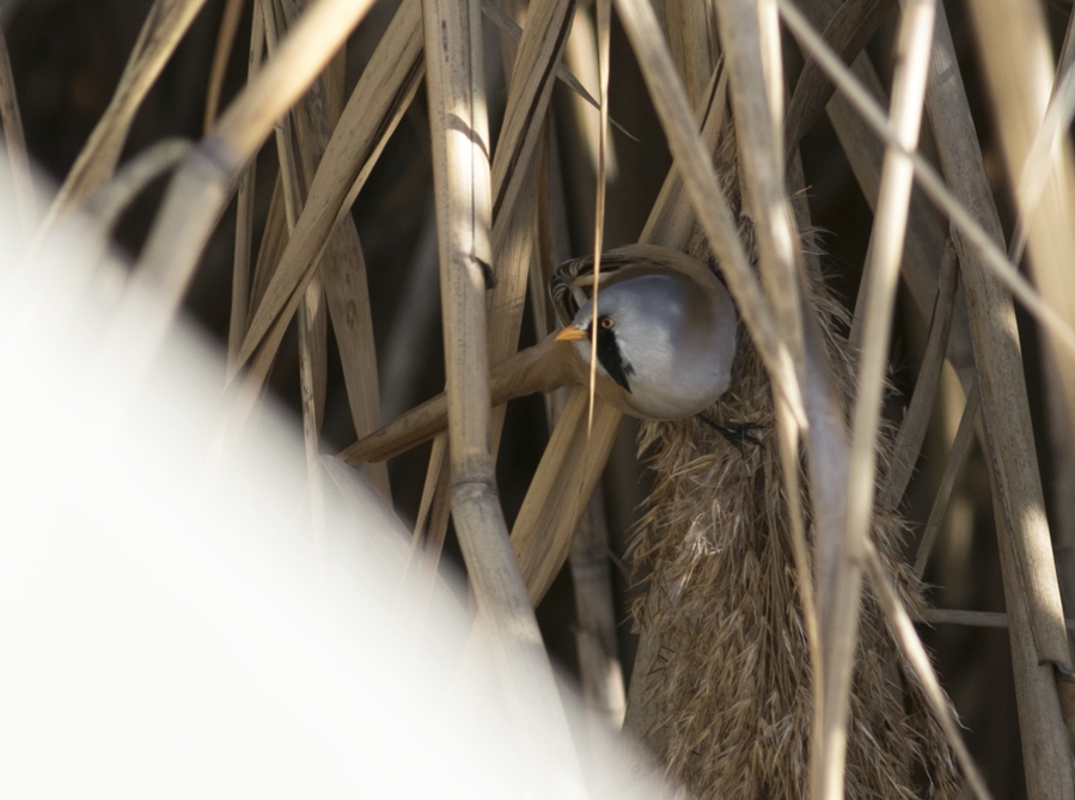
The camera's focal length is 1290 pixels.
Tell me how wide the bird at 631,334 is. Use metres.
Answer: That'd be about 0.044 metres.
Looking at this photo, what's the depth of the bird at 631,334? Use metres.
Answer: Maybe 0.339 metres.
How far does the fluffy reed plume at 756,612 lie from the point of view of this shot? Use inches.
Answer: The depth is 13.0 inches.
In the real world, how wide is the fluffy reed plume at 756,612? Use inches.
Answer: Roughly 2.8 inches.
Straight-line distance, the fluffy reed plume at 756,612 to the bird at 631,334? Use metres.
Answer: The distance is about 0.079 metres.
